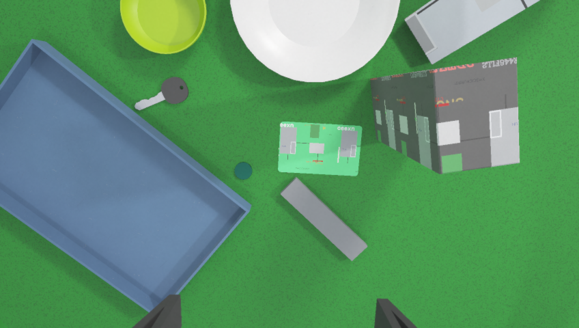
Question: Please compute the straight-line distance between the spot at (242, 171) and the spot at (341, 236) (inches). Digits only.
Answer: 5

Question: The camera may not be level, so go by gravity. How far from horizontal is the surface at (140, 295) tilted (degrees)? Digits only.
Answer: 90

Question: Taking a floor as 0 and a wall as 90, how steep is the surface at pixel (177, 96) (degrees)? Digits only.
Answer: 0

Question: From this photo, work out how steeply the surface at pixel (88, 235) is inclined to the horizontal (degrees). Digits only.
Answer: 0

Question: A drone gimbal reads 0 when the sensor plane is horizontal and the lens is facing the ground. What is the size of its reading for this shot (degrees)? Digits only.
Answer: 11

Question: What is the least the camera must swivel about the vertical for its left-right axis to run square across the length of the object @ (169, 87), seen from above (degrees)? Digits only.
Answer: 70

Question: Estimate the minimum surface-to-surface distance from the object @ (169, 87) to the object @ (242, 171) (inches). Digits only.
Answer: 3

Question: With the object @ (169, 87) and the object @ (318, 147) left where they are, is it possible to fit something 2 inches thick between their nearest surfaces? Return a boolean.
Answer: True

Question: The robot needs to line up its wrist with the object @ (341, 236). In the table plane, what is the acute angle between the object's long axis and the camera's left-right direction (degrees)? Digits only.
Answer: 44

